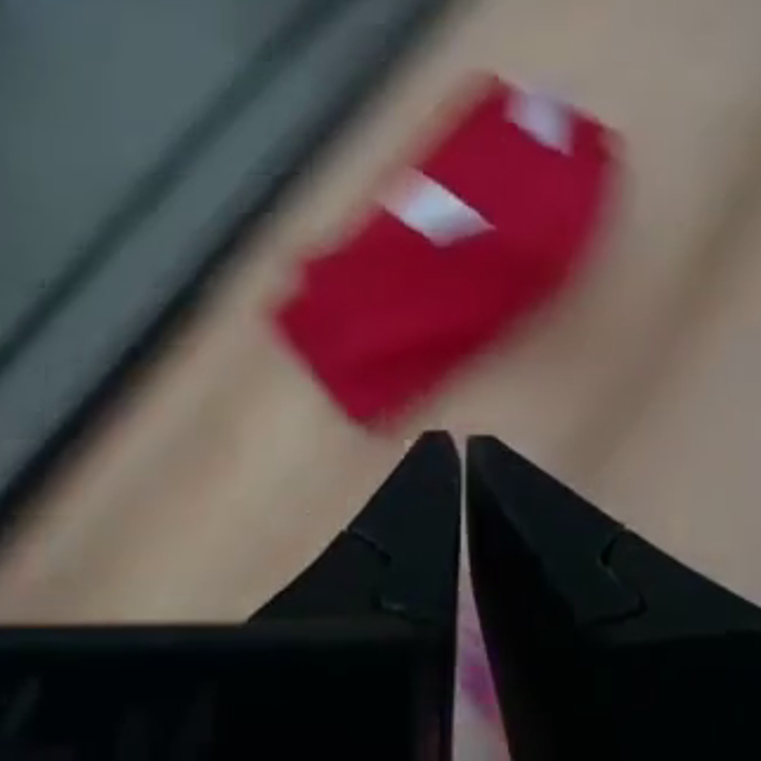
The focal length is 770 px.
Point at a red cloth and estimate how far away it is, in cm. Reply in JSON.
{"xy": [462, 251], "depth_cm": 42.1}
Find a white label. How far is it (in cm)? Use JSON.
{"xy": [428, 206], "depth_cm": 47.7}
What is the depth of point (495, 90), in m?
0.51
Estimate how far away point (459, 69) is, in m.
0.56
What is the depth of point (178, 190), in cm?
178.8
